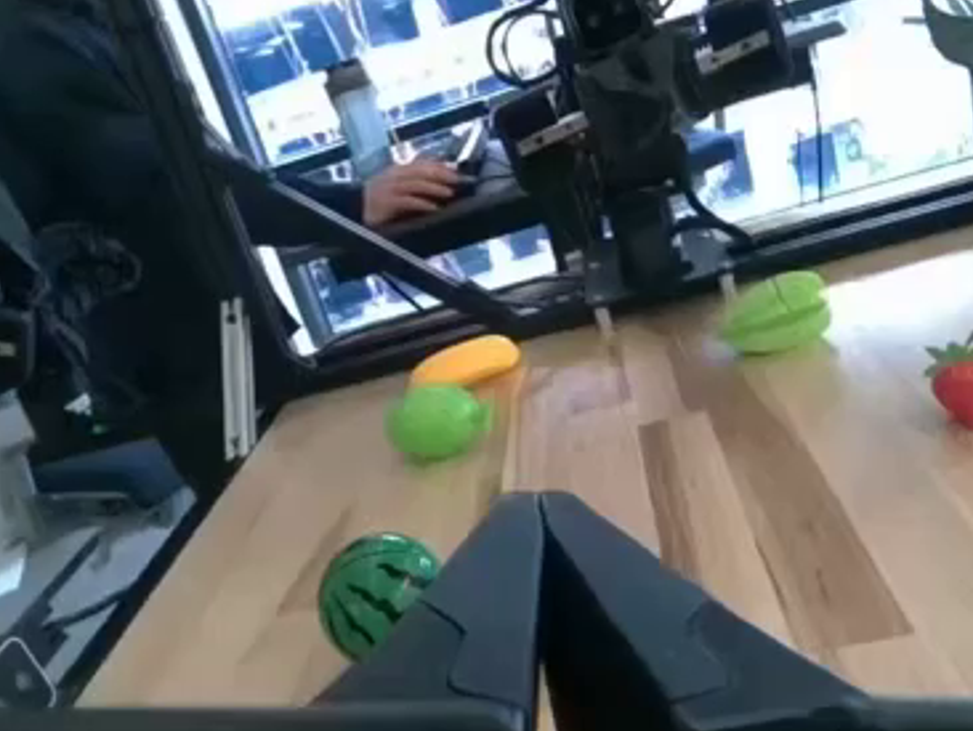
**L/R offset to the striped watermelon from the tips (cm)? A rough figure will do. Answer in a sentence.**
To line the gripper up with the striped watermelon, it needs to move 4 cm left.

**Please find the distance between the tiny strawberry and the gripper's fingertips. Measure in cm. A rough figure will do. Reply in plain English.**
Straight-line range from the fingertips to the tiny strawberry: 41 cm.

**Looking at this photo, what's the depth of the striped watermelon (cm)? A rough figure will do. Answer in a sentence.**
The scene depth at the striped watermelon is 38 cm.

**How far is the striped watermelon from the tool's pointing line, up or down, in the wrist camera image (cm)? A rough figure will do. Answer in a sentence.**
In the wrist camera image, the vertical offset of the striped watermelon from the gripper's pointing line is 16 cm down.

